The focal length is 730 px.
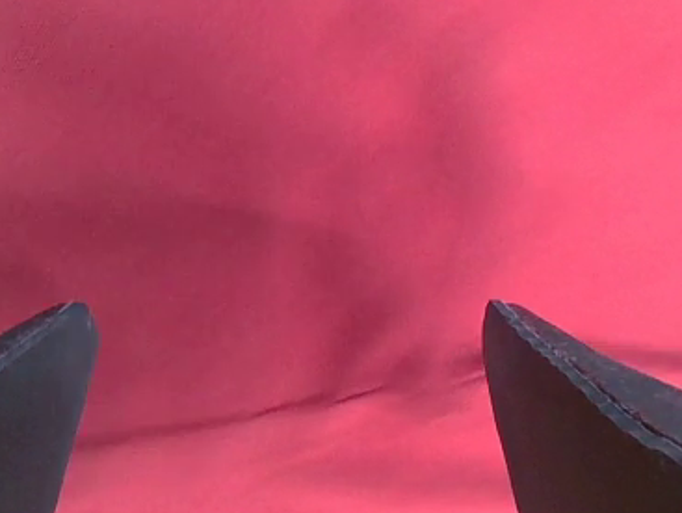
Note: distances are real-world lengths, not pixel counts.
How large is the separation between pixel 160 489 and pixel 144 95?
0.102 metres

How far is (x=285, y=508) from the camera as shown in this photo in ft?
0.678

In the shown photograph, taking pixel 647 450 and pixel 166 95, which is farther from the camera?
pixel 166 95

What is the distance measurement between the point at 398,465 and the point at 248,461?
0.154 ft

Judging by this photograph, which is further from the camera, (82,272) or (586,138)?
(586,138)

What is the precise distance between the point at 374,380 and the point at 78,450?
7.9cm

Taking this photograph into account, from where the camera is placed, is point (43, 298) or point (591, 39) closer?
point (43, 298)

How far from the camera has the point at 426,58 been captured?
0.172m

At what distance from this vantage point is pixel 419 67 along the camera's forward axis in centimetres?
17.2

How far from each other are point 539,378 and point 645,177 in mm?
115

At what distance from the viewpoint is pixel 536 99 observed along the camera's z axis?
0.187m

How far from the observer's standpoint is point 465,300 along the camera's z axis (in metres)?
0.203

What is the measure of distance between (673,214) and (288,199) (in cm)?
12.2

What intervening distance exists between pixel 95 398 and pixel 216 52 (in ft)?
0.283

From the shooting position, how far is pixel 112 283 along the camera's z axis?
164 millimetres

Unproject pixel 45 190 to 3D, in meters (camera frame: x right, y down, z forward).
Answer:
(-0.063, -0.014, 0.151)

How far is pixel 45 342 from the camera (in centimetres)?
12.5

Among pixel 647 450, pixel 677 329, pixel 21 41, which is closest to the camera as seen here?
pixel 647 450

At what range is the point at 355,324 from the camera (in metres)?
0.192

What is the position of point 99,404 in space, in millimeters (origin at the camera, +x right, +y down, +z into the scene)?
(-58, 36, 174)

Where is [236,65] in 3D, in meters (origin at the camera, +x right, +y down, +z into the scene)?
(-0.023, -0.041, 0.156)

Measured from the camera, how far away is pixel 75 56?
144 millimetres

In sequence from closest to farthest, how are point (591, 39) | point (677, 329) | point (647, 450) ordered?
1. point (647, 450)
2. point (591, 39)
3. point (677, 329)
